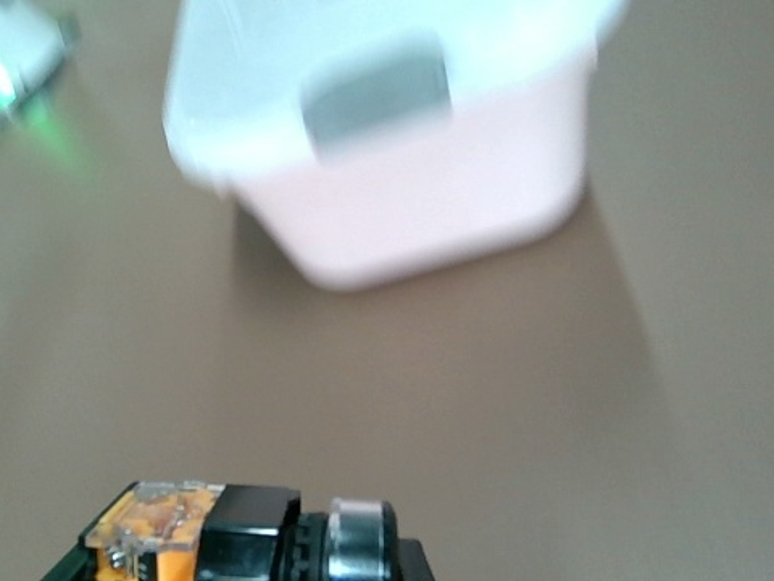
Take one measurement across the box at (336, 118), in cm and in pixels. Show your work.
True span ~ 20.5 cm
Opposite edges: (165, 118), (584, 118)
Apparent span = 584 - 165 = 419 px
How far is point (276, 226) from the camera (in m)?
0.350
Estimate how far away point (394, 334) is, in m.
0.380
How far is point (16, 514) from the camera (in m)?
0.431
